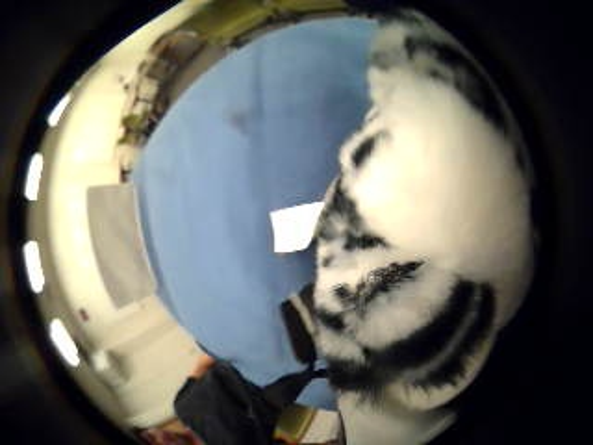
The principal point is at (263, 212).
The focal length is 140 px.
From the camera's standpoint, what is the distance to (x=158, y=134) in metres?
0.17

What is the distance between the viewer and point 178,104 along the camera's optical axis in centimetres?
12.6

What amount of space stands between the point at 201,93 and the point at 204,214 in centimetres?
11.6

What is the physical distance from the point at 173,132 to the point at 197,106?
2.10 inches

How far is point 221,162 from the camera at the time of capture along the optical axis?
0.326ft

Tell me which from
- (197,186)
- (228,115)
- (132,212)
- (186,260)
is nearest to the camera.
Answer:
(228,115)

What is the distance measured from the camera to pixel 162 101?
5.875ft

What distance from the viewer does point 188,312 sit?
210mm

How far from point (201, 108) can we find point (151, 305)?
3.05m

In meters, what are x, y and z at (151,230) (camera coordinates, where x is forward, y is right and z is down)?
(0.241, -0.227, 0.036)

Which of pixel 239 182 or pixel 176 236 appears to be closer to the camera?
pixel 239 182

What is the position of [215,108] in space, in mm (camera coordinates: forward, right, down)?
(95, -38, -84)

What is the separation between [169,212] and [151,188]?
0.09 metres

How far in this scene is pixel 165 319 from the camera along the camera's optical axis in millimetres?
1872

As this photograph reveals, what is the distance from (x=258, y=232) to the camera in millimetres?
91

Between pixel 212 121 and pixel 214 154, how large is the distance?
2.9 centimetres

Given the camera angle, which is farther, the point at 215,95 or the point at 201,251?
the point at 201,251

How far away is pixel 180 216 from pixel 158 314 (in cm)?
302.6

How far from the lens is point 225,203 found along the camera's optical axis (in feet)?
0.34

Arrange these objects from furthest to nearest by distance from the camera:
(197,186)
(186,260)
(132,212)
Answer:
(132,212), (186,260), (197,186)

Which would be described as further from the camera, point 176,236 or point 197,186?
point 176,236

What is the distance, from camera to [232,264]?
11.0cm

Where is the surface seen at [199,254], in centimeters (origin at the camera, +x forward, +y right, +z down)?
(13.6, -6.6, 4.3)
